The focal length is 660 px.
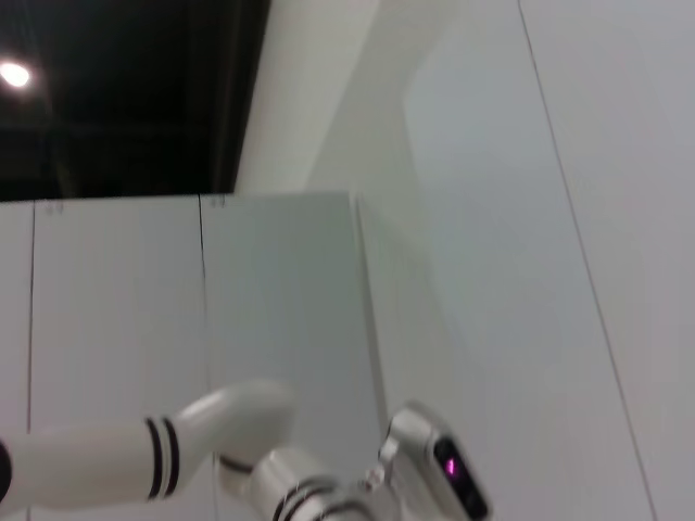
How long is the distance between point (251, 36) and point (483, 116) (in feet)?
7.590

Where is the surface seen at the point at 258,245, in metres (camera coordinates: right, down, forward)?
(-0.238, -0.044, 1.627)

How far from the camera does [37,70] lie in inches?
167.35

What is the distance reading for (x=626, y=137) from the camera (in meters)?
0.669

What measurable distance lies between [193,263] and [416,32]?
77.3 centimetres

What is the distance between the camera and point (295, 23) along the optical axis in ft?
7.321

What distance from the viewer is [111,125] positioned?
15.664 feet

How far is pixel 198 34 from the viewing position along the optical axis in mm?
3948

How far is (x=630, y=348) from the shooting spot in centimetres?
68.1

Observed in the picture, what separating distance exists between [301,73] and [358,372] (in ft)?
3.629

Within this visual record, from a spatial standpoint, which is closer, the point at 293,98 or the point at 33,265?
the point at 33,265

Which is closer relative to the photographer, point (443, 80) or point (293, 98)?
point (443, 80)

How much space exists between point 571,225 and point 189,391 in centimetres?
101.2

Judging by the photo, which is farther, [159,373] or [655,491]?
[159,373]

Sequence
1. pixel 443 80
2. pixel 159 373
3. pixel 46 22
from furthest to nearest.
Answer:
pixel 46 22
pixel 159 373
pixel 443 80

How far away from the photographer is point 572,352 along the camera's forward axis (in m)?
0.773

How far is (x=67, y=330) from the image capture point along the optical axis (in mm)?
1494

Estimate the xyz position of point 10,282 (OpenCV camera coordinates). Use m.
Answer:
(-0.785, 0.044, 1.513)

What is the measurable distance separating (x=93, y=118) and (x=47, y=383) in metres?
3.728

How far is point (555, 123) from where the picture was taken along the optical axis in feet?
2.552

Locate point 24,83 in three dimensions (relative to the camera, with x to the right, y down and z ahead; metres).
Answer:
(-2.156, -1.179, 4.328)

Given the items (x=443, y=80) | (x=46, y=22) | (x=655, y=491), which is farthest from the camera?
(x=46, y=22)

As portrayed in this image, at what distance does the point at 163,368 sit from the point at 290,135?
1.183 m
